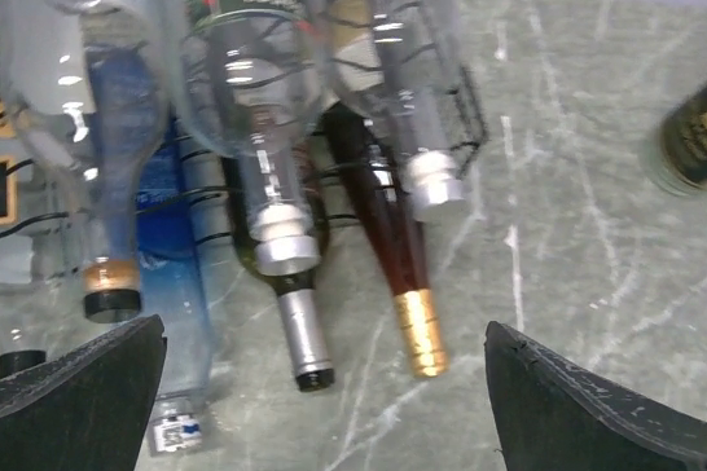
- What is the separation between the fingertips and the black cap at x=112, y=306?
- 16.8 cm.
- How far into the scene is the wine bottle at x=303, y=334, counting from the camera?
- 38.7 cm.
- Does the wine bottle at x=303, y=334 lie left or right of the jaws?
- Left.
